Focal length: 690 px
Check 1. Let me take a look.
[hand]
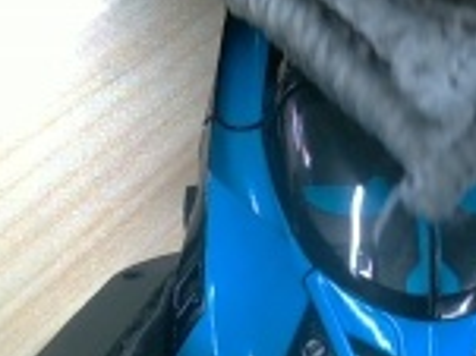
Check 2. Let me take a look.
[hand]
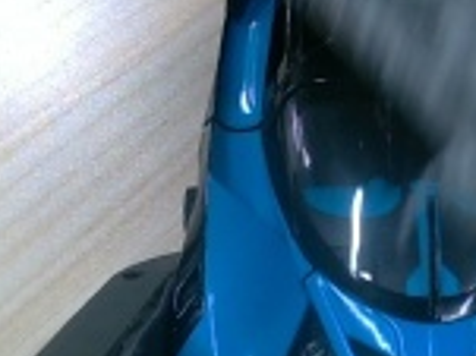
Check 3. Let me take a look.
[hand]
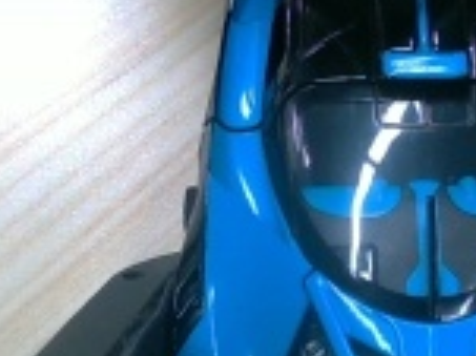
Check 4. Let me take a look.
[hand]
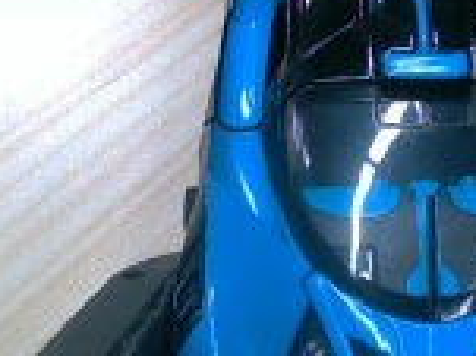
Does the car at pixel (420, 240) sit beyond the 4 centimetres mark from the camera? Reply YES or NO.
YES

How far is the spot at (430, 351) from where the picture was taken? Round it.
7 centimetres

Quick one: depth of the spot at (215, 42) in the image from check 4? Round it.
15 centimetres

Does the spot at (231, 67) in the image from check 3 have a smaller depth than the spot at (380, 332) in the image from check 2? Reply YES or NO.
NO

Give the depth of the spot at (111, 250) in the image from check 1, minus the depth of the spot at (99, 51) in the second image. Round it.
-3 centimetres

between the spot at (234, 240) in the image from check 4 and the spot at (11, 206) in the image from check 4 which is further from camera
the spot at (11, 206) in the image from check 4

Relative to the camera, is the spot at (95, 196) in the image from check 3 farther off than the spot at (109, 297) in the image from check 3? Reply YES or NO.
YES

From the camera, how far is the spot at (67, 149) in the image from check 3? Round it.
14 centimetres

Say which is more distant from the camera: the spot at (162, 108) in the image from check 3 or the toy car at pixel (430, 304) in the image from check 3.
the spot at (162, 108) in the image from check 3

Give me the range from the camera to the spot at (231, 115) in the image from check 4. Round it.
9 centimetres

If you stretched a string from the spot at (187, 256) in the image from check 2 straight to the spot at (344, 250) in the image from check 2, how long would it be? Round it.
2 centimetres

